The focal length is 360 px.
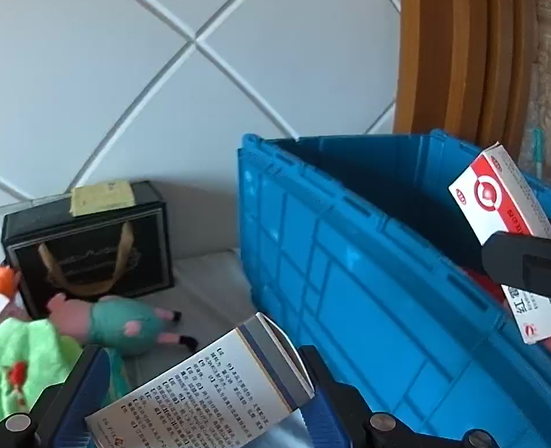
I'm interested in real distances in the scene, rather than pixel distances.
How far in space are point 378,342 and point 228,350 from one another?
0.20 meters

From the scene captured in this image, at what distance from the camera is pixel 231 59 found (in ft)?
2.09

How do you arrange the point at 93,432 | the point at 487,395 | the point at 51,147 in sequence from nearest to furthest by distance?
1. the point at 93,432
2. the point at 487,395
3. the point at 51,147

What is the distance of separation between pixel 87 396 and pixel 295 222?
299 mm

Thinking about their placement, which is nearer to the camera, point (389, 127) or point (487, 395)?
point (487, 395)

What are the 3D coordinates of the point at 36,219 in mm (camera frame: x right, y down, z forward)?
(-400, -15, 501)

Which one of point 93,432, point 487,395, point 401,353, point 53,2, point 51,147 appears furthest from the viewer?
point 51,147

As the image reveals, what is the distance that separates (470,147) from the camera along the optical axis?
578 mm

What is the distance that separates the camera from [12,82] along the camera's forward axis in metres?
0.47

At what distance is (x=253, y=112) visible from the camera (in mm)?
706

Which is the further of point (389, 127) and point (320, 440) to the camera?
point (389, 127)

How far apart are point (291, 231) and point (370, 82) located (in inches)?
22.82

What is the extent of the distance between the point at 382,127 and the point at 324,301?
2.155 feet

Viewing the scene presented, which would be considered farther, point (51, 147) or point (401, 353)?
point (51, 147)

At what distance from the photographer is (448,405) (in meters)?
0.20

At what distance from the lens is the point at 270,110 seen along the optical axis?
0.72m

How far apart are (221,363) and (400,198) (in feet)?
2.09

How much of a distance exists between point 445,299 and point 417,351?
42 millimetres

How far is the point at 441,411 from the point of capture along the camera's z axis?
20.3cm

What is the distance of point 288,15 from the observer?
638mm

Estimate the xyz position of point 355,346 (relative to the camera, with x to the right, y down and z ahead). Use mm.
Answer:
(74, 105, 294)

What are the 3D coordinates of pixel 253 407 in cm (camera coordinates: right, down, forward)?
(-0.4, 4.9, 8.7)

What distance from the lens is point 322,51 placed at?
2.307ft
